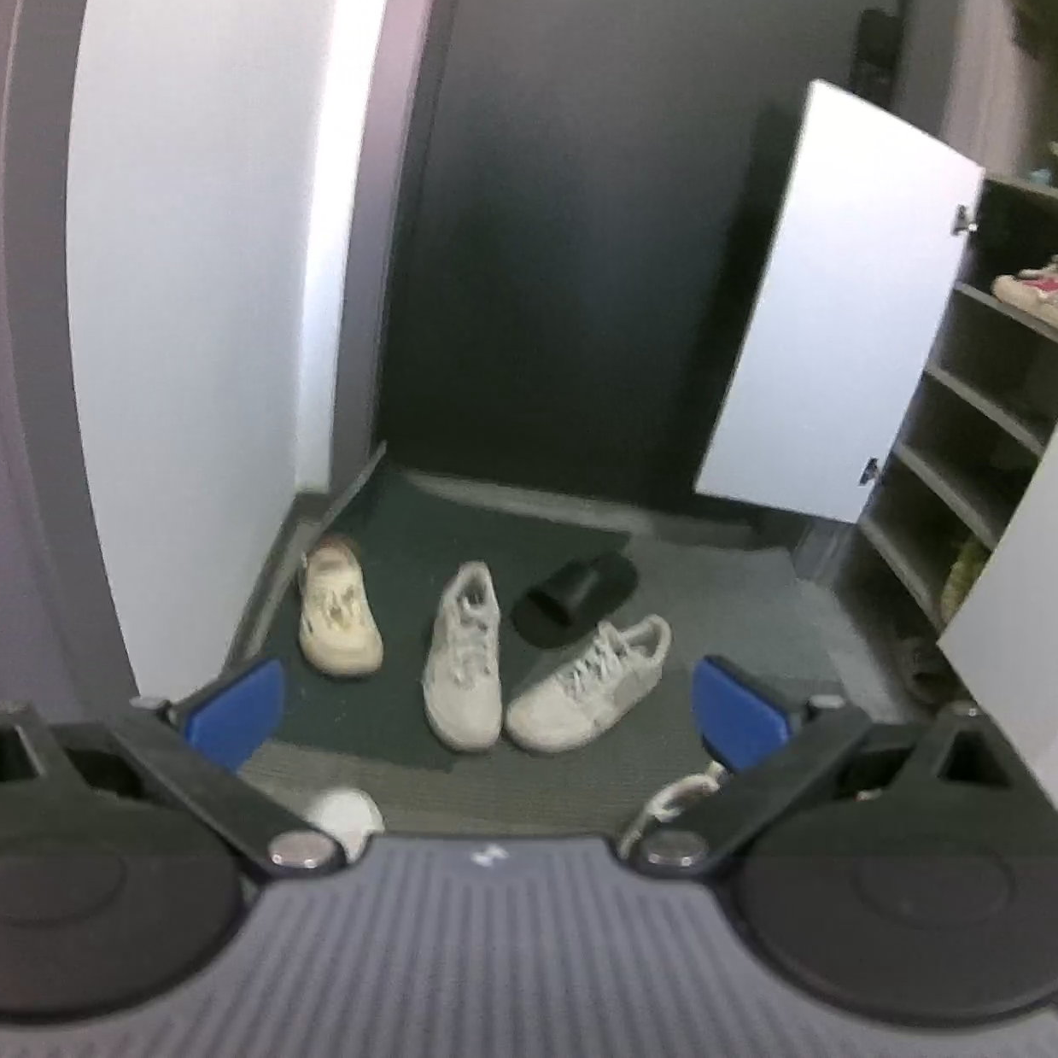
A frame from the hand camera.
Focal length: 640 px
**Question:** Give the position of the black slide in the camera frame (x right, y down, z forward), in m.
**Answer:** (0.114, 0.140, 0.969)

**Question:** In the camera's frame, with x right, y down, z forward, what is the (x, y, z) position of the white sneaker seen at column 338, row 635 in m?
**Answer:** (-0.203, 0.161, 0.813)

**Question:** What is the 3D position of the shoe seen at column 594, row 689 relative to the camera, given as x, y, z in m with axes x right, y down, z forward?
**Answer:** (0.133, 0.228, 0.800)

